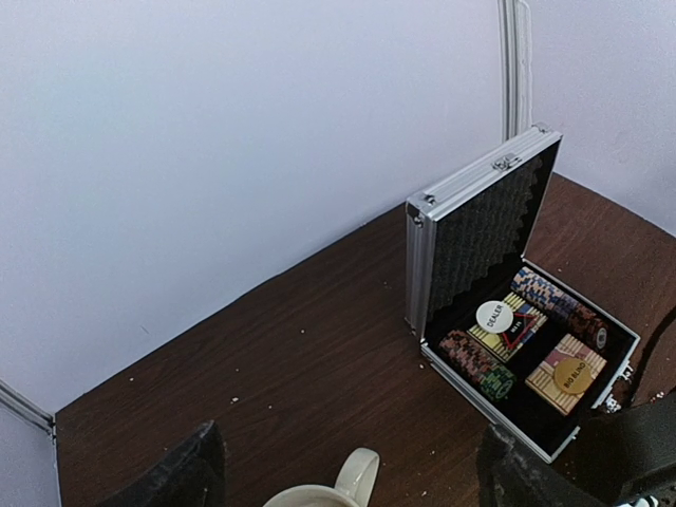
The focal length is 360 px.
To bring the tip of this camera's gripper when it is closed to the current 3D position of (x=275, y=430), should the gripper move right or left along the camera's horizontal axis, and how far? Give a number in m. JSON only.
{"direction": "left", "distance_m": 0.091}

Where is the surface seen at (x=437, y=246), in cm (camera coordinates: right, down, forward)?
(7.8, -1.5, 29.9)

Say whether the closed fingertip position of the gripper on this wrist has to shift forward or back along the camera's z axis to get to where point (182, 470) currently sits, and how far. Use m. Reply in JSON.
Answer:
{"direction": "back", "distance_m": 0.026}

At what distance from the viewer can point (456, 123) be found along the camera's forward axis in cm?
67.5

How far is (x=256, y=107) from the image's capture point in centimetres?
45.2

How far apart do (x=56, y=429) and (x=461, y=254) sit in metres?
0.718

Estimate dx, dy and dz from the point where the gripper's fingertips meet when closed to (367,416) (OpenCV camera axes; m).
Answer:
(0.022, 0.127, 0.302)

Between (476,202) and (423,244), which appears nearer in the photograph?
(423,244)

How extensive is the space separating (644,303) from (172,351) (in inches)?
29.31

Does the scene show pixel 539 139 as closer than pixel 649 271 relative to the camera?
Yes

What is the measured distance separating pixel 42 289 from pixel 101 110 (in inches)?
10.78

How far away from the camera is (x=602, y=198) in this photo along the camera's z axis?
0.571 metres

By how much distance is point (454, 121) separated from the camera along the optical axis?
669mm

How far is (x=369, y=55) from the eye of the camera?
0.497 metres

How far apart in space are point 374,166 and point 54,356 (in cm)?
65.5

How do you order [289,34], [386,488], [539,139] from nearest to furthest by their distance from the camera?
[539,139], [386,488], [289,34]

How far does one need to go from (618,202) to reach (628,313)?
345 millimetres

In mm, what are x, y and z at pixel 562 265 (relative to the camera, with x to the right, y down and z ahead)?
(334, 2, 484)

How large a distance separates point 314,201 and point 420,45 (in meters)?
0.336

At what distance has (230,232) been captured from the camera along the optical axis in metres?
0.532

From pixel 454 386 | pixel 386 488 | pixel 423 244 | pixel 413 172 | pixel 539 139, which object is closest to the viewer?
pixel 423 244

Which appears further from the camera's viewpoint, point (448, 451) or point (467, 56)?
point (467, 56)

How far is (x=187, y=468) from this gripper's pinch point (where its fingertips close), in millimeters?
46

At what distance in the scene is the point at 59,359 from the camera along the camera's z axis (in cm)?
44.9

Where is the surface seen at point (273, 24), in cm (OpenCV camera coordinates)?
(-10.0, -32.2, 39.8)

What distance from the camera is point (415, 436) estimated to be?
364 millimetres

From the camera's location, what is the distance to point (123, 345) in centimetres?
51.3
